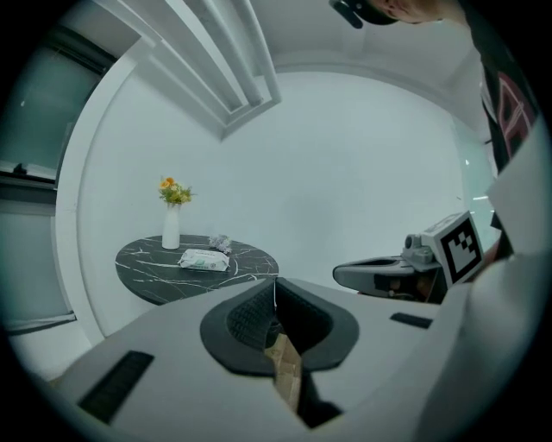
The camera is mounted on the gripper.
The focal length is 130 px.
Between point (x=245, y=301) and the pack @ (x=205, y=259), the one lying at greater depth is the pack @ (x=205, y=259).
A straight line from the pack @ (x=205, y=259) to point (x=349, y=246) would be 84 cm long.
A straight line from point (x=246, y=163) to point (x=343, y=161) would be 76 cm long.
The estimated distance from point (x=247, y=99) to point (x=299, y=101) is 50 cm.
